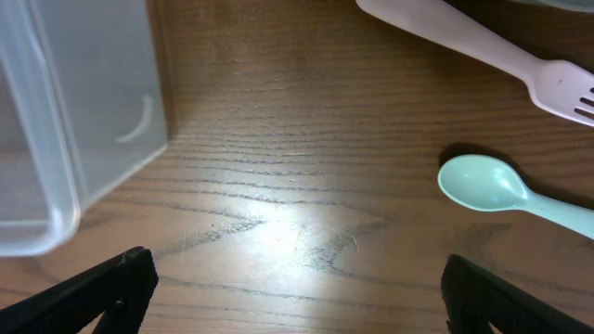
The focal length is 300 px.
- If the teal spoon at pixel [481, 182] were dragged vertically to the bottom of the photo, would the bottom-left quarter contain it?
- No.
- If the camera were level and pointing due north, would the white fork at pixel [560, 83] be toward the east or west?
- East.
